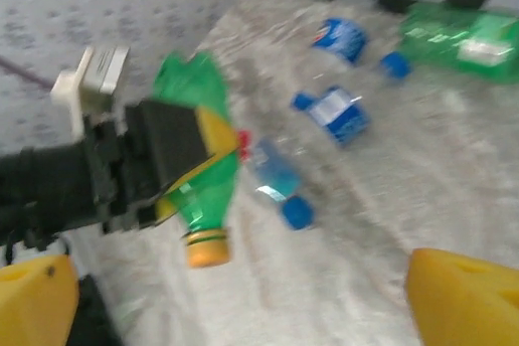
Which direction, left or right, would the green plastic bottle located at column 504, row 48 need to go to end up on the other side of the orange cap located at column 207, row 249 as seen by the camera?
[A] left [B] right
[A]
In top-left-origin pixel coordinates, would checking whether the y of the green plastic bottle located at column 504, row 48 is below the y of the orange cap located at column 207, row 249 numerically return true?
[A] no [B] yes
[B]
With a barrier placed midway between the orange cap located at column 207, row 249 and the green plastic bottle located at column 504, row 48, which side of it in the image, right or left, would the arm reach to grab the orange cap located at column 207, row 249?
[A] left [B] right
[A]
Which is safer from a crop that removes the bottom part of the photo, the green plastic bottle located at column 504, row 48 or the orange cap located at column 207, row 249?
[A] the orange cap [B] the green plastic bottle
[B]
